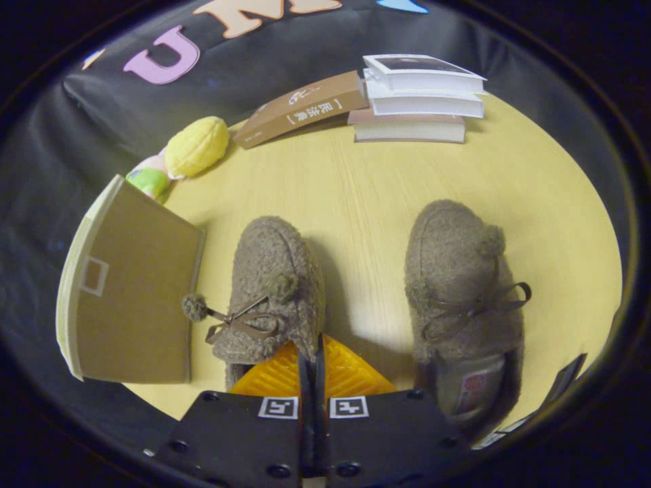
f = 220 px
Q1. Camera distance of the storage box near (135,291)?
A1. 17.9 cm

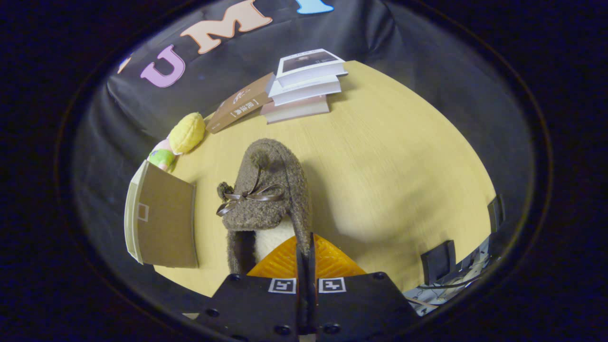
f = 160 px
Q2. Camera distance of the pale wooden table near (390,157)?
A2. 25.3 cm

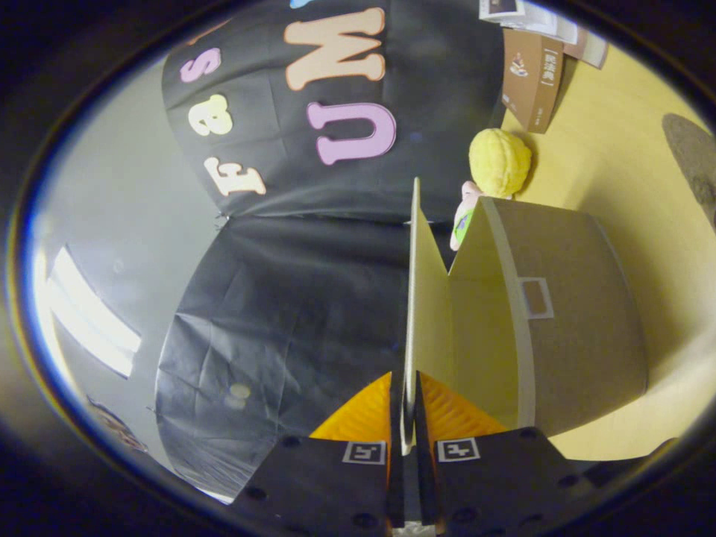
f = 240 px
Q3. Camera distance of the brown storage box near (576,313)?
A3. 13.0 cm

